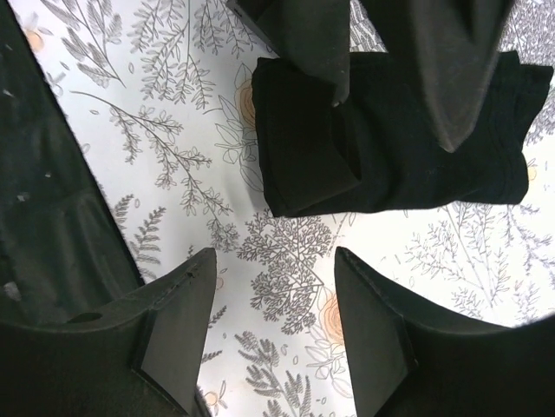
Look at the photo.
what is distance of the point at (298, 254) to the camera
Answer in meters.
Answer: Approximately 0.218 m.
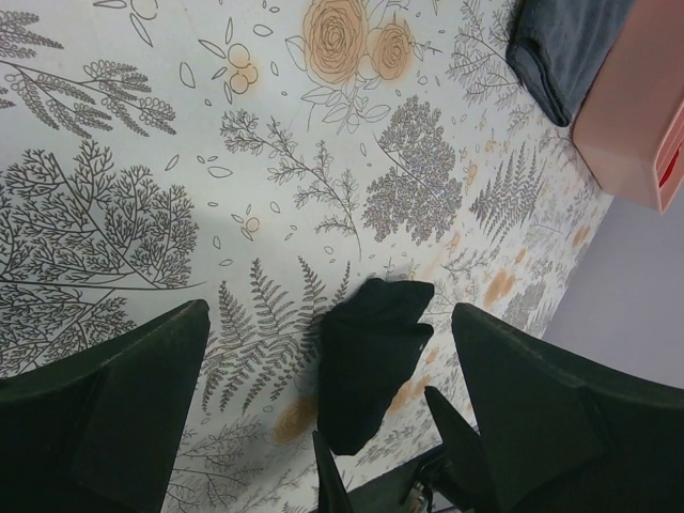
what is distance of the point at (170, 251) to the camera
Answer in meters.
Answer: Approximately 0.172 m.
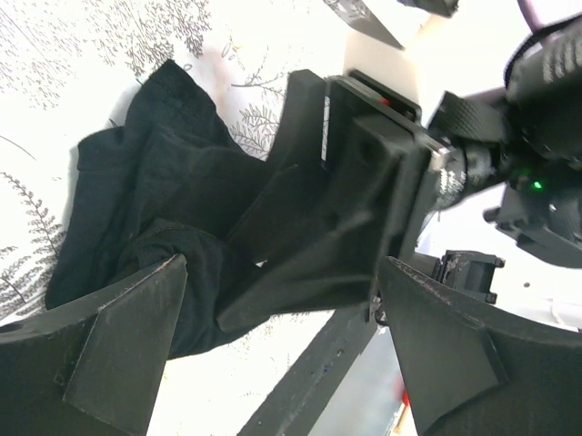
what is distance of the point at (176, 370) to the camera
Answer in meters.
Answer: Approximately 0.206 m.
